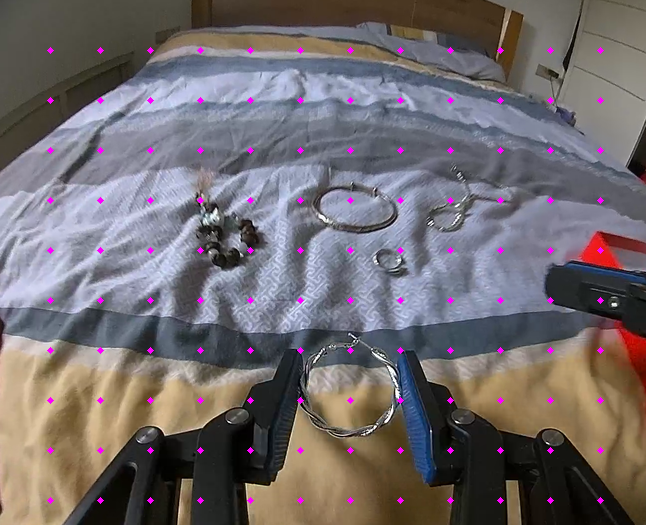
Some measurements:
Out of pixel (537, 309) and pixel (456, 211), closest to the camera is pixel (537, 309).
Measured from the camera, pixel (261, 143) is 33.5 cm away.
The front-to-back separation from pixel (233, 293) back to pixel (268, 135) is 17.1 cm.
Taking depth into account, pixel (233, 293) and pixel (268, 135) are 24.6 cm apart.
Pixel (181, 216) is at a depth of 23.1 cm.
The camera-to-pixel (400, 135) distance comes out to 38.6 cm.
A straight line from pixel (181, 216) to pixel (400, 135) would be 30.0 cm long.
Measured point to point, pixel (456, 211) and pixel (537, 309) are 11.8 cm apart.
